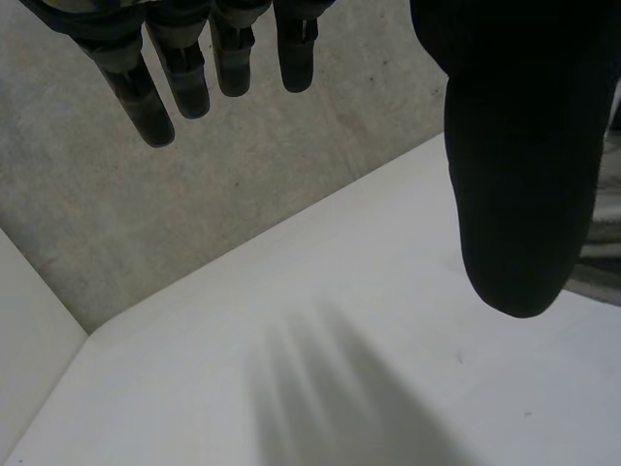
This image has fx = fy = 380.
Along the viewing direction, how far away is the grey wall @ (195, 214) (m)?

0.674 m

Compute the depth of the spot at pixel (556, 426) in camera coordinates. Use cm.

16.5 cm

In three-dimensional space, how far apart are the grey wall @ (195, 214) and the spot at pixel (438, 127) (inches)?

19.4 in

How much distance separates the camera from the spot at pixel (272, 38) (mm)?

639 mm

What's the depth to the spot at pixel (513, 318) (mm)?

232 mm

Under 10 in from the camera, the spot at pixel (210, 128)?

no

